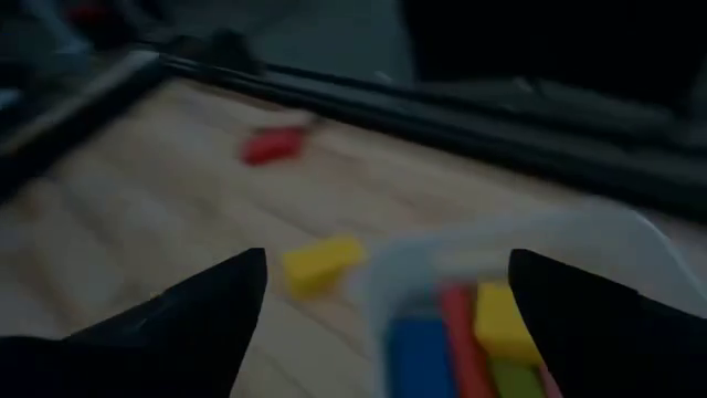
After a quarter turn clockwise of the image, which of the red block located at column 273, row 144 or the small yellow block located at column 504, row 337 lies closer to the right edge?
the red block
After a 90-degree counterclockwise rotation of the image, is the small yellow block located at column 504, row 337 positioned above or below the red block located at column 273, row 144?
above
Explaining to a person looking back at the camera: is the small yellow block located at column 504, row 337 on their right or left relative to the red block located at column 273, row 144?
left
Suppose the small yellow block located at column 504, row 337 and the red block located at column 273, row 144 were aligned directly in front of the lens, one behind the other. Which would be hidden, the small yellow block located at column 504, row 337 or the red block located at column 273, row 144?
the red block
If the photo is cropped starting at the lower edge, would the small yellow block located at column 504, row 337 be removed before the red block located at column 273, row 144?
yes
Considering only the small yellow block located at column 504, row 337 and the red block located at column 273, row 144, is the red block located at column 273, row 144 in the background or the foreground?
the background
